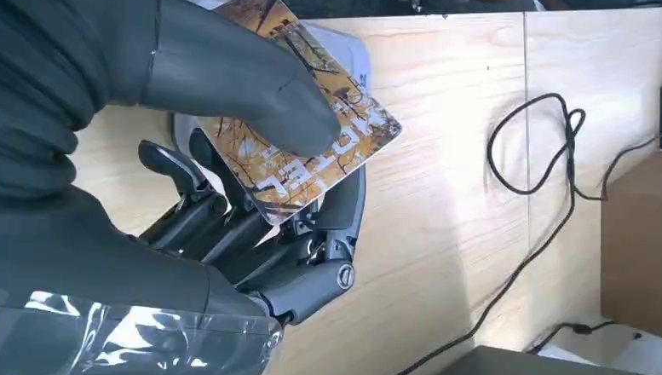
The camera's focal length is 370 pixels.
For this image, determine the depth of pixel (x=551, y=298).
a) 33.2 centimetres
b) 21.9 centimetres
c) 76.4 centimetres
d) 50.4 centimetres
d
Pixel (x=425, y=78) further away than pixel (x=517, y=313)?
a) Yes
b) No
b
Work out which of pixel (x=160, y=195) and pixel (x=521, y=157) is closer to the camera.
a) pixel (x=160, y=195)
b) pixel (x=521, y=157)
a
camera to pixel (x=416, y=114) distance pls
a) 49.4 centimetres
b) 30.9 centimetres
b
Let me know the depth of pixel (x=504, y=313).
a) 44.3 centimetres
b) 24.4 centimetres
a
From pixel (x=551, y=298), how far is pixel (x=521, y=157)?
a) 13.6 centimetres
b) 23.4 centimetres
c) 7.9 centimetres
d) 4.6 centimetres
b
